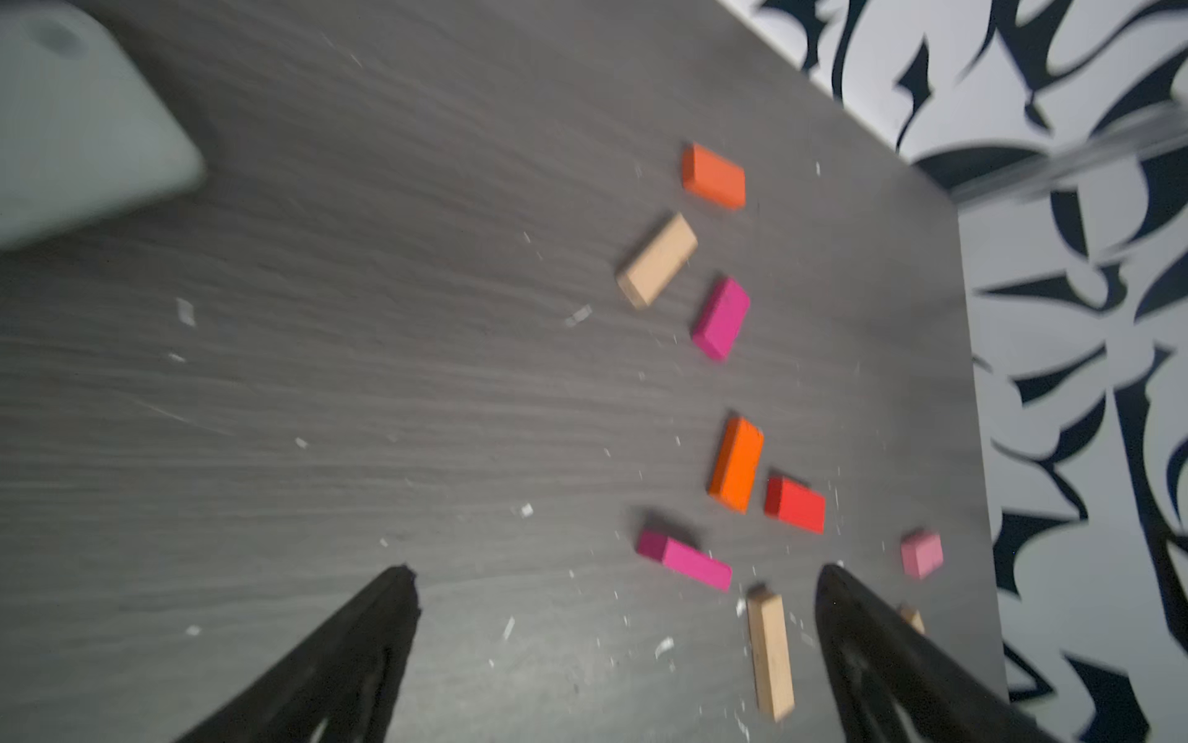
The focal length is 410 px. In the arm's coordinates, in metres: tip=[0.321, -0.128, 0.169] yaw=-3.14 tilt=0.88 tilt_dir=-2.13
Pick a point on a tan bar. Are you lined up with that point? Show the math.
Tan bar: pixel (645, 277)
Where the gripper would land if it went straight down: (450, 521)
Gap right in the image ≈ 0.114 m
Gap up in the image ≈ 0.147 m
Image right, in the arm's axes = (cos(yaw), sin(yaw)) = (cos(-3.14), sin(-3.14)) = (-1.000, -0.002)
Image up, in the arm's axes = (-sin(yaw), cos(yaw)) = (0.002, -1.000)
Move = gap right · image right + gap up · image up = 0.114 · (-1.000, -0.002) + 0.147 · (0.002, -1.000) = (-0.114, -0.147) m
New position = tip + move = (0.321, -0.128) + (-0.114, -0.147) = (0.207, -0.275) m
Length of the move = √((-0.114)² + (-0.147)²) = 0.186 m
Lined up (within 0.02 m)? 0.186 ≥ 0.02, so no
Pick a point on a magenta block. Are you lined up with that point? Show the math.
Magenta block: pixel (662, 548)
Where the gripper would land if it went straight down: (450, 521)
Gap right in the image ≈ 0.128 m
Gap up in the image ≈ -0.021 m
Image right, in the arm's axes = (cos(yaw), sin(yaw)) = (cos(-3.14), sin(-3.14)) = (-1.000, -0.002)
Image up, in the arm's axes = (-sin(yaw), cos(yaw)) = (0.002, -1.000)
Move = gap right · image right + gap up · image up = 0.128 · (-1.000, -0.002) + (-0.021) · (0.002, -1.000) = (-0.128, 0.021) m
New position = tip + move = (0.321, -0.128) + (-0.128, 0.021) = (0.193, -0.107) m
Length of the move = √((-0.128)² + 0.021²) = 0.130 m
Lined up (within 0.02 m)? 0.130 ≥ 0.02, so no
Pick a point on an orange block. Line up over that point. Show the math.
Orange block: pixel (715, 179)
Where the gripper would land if it went straight down: (450, 521)
Gap right in the image ≈ 0.187 m
Gap up in the image ≈ 0.245 m
Image right, in the arm's axes = (cos(yaw), sin(yaw)) = (cos(-3.14), sin(-3.14)) = (-1.000, -0.002)
Image up, in the arm's axes = (-sin(yaw), cos(yaw)) = (0.002, -1.000)
Move = gap right · image right + gap up · image up = 0.187 · (-1.000, -0.002) + 0.245 · (0.002, -1.000) = (-0.187, -0.245) m
New position = tip + move = (0.321, -0.128) + (-0.187, -0.245) = (0.134, -0.373) m
Length of the move = √((-0.187)² + (-0.245)²) = 0.308 m
Lined up to begin with (within 0.02 m)? 0.308 ≥ 0.02, so no
